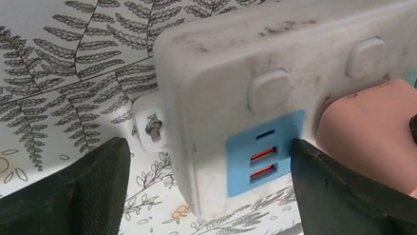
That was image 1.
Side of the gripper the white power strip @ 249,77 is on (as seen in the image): right
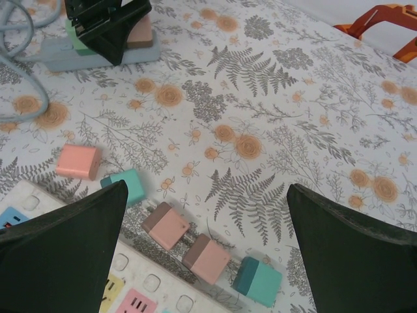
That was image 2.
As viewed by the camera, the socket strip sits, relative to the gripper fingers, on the left.
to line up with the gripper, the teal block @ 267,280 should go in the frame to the left.
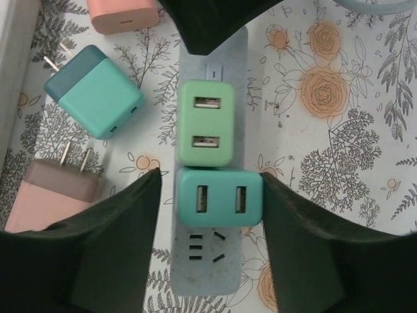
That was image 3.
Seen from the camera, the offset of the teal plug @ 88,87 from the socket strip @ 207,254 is 70 mm to the left, 101 mm up and 5 mm back.
